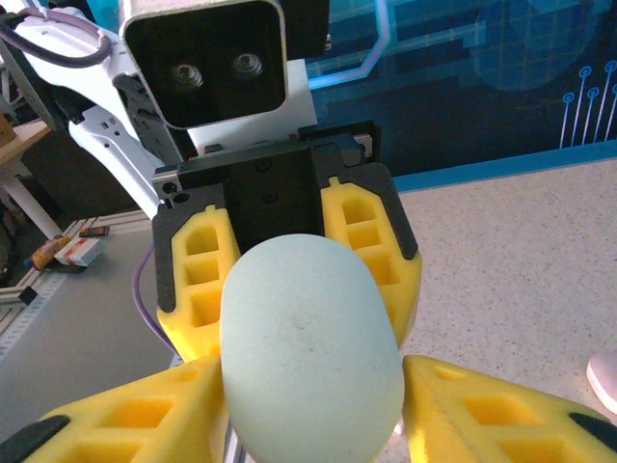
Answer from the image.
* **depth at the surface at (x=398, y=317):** 0.11 meters.
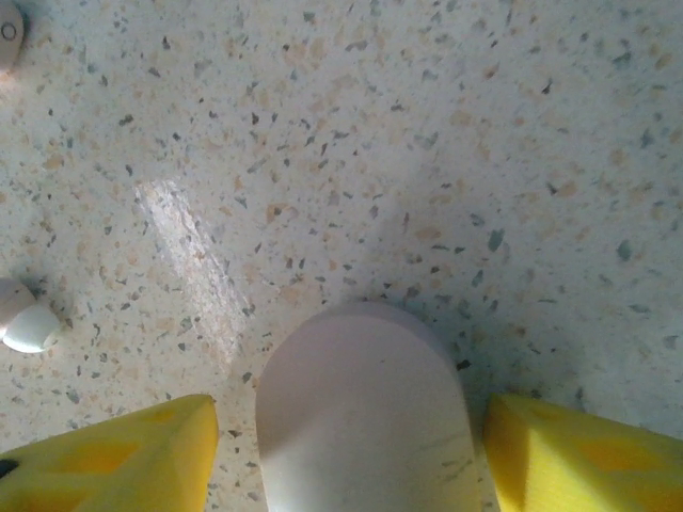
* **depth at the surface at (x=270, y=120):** 0.10 meters.
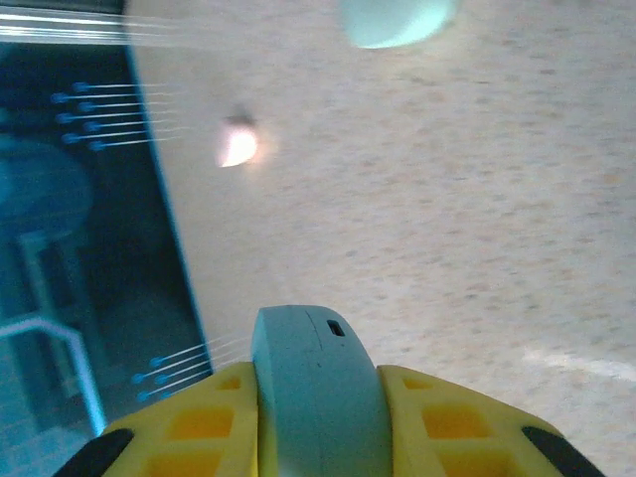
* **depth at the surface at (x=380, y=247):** 0.25 meters.
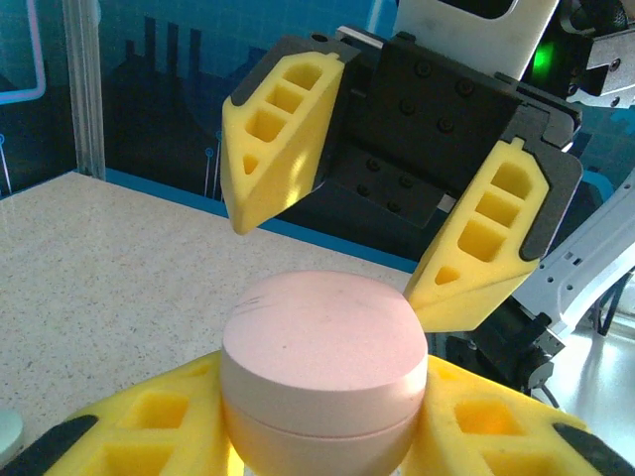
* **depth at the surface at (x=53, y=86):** 0.68 meters.
